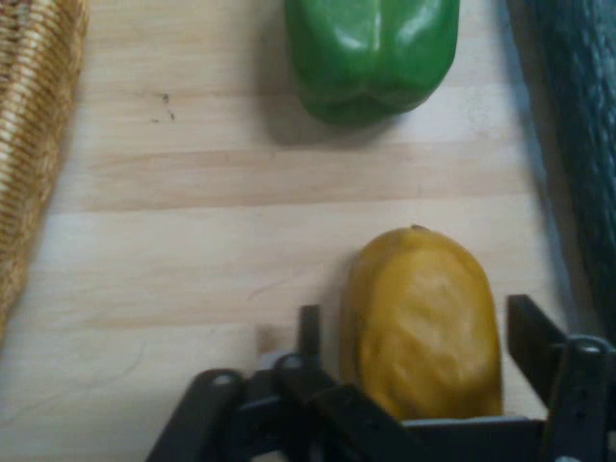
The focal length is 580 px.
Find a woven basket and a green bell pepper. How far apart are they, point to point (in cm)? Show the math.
Woven basket: pixel (41, 31), depth ≈ 17.8 cm
Green bell pepper: pixel (369, 60), depth ≈ 19.4 cm
Difference in the image plane ≈ 10.1 cm
Depth difference = 19.4 - 17.8 = 1.6 cm
Straight-line distance = √(difference in the image plane² + depth difference²) = √(10.1² + 1.6²) = 10.2 cm
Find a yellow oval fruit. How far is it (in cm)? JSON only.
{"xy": [420, 348], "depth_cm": 16.5}
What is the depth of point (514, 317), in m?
0.175
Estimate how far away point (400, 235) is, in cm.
19.3
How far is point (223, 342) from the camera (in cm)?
23.1
